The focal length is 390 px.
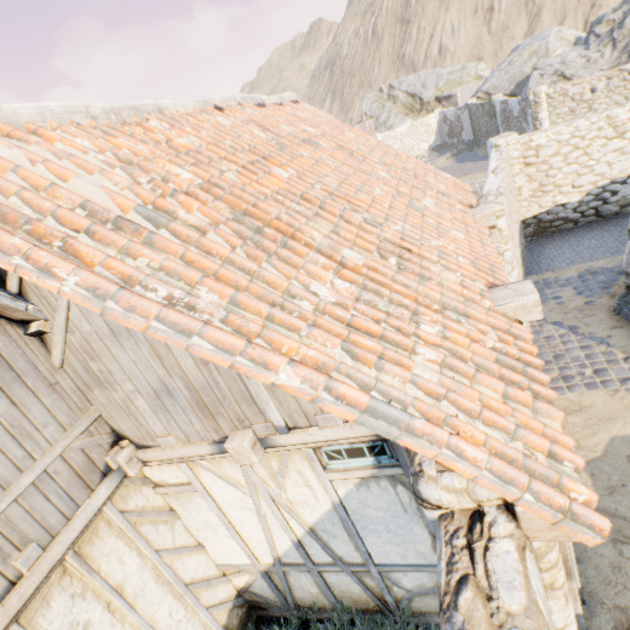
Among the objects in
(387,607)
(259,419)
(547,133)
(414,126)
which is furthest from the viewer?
(414,126)

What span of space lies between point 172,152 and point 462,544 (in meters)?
3.61

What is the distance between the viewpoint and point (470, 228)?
17.8ft

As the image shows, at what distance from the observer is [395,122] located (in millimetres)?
37717

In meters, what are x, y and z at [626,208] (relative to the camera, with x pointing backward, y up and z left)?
(-10.54, 3.10, -9.09)

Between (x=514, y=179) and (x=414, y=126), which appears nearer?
(x=514, y=179)

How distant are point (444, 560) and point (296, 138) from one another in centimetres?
532

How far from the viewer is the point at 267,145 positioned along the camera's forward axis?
15.3ft

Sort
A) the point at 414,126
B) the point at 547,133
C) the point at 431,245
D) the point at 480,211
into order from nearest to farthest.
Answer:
the point at 431,245, the point at 480,211, the point at 547,133, the point at 414,126

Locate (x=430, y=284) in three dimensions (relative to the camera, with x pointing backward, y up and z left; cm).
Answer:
(-336, 28, -103)

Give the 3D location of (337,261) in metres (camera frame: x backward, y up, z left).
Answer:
(-3.04, 0.43, -0.18)

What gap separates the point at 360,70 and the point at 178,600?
8128 centimetres

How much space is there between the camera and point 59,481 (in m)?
3.41

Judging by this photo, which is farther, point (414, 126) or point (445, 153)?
point (414, 126)

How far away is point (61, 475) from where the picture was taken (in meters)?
3.43

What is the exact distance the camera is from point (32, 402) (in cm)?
334

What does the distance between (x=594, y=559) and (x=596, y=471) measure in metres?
1.17

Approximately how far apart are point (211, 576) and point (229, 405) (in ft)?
9.50

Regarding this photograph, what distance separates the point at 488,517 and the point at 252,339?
159cm

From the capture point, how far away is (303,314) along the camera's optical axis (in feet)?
7.65

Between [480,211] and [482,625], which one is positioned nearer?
[482,625]

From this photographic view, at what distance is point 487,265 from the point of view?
4.31 meters

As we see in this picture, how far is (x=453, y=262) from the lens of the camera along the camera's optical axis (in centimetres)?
400
